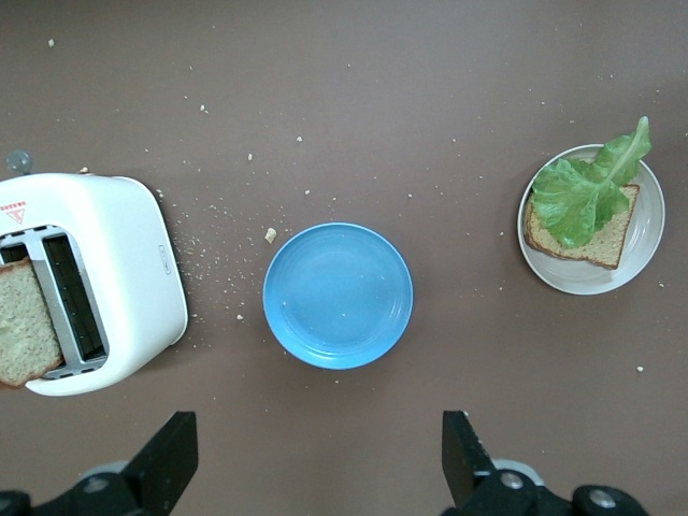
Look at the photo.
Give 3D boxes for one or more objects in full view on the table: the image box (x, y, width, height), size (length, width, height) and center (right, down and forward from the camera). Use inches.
blue plate: [263, 223, 150, 147], [7.6, 7.6, 0.7], [-0.3, 2.0, 22.2] in

